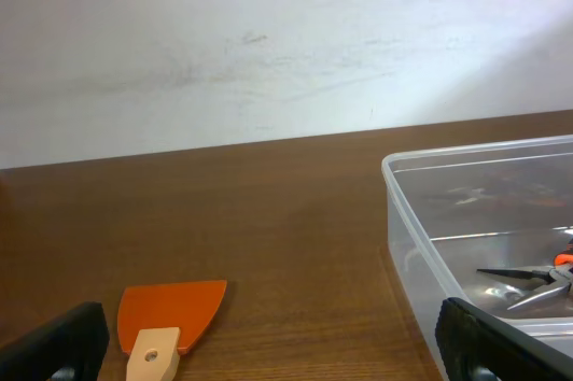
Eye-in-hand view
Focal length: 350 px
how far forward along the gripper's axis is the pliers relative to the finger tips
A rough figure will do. 0.16 m
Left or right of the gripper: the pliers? right
